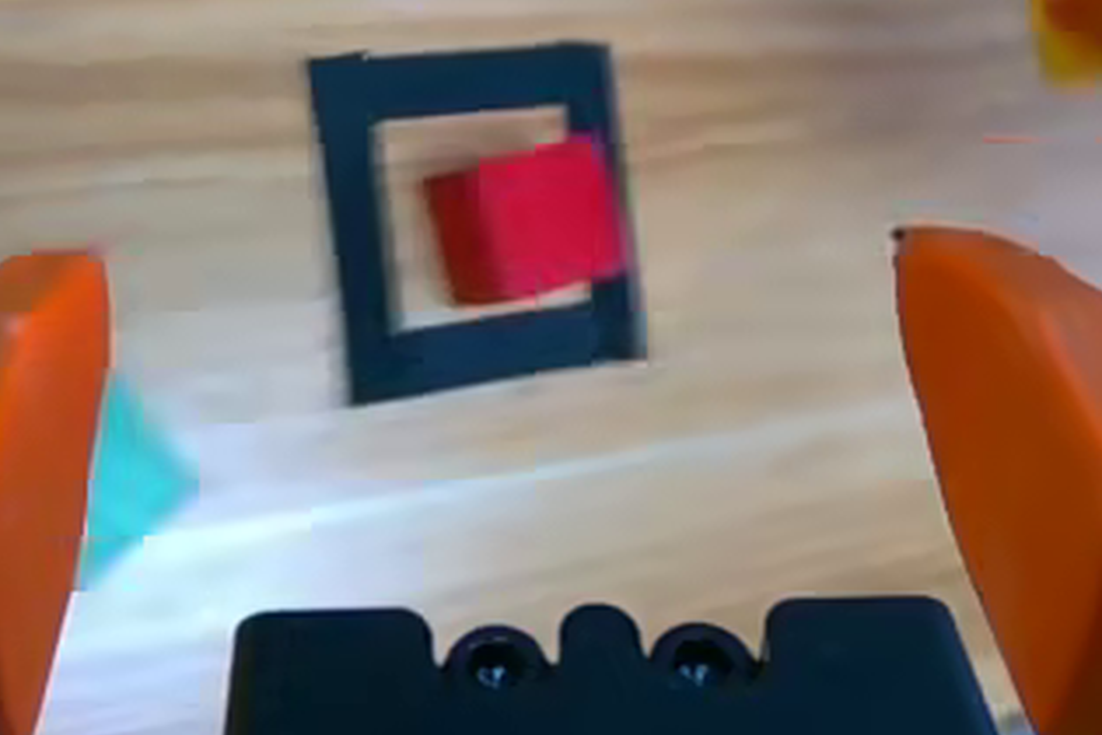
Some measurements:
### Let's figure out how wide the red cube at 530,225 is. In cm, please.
approx. 5.5cm

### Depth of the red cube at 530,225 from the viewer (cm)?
approx. 38.3cm

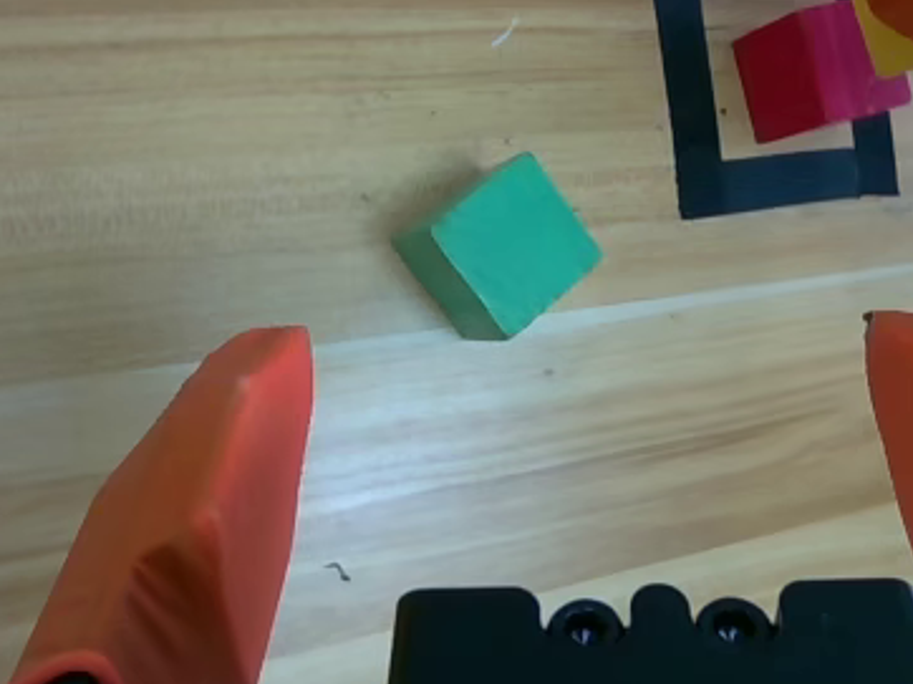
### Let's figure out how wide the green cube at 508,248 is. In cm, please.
approx. 5.1cm

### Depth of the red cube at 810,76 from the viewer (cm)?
approx. 33.5cm

